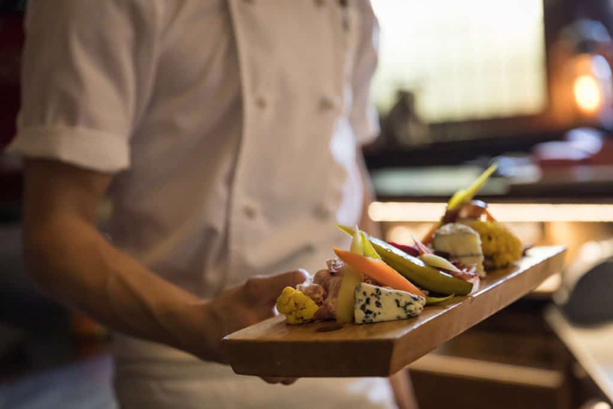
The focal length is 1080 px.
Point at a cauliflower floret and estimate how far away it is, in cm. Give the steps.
Location: (497, 243)
Opposite edges: (463, 220), (516, 260)
Size in pixels = √((516 − 463)² + (260 − 220)²) = 66 px
Actual size ≈ 8.8 cm
Depth = focal length × actual size / size in pixels = 1080 × 8.8 / 66 = 144.0 cm
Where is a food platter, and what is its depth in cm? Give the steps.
Location: (380, 336)
Opposite edges: (235, 371), (559, 270)
Size in pixels = √((559 − 235)² + (371 − 270)²) = 339 px
Actual size ≈ 34.0 cm
Depth = focal length × actual size / size in pixels = 1080 × 34.0 / 339 = 108.3 cm
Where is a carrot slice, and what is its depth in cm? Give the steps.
Location: (378, 271)
Opposite edges: (332, 249), (424, 294)
Size in pixels = √((424 − 332)² + (294 − 249)²) = 102 px
Actual size ≈ 10.9 cm
Depth = focal length × actual size / size in pixels = 1080 × 10.9 / 102 = 115.4 cm
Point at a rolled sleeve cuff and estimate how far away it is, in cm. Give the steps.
Location: (73, 147)
Opposite edges: (14, 139), (129, 154)
Size in pixels = √((129 − 14)² + (154 − 139)²) = 116 px
Actual size ≈ 15.5 cm
Depth = focal length × actual size / size in pixels = 1080 × 15.5 / 116 = 144.3 cm
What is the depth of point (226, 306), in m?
1.29
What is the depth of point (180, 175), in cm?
158.3
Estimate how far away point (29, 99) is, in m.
1.48
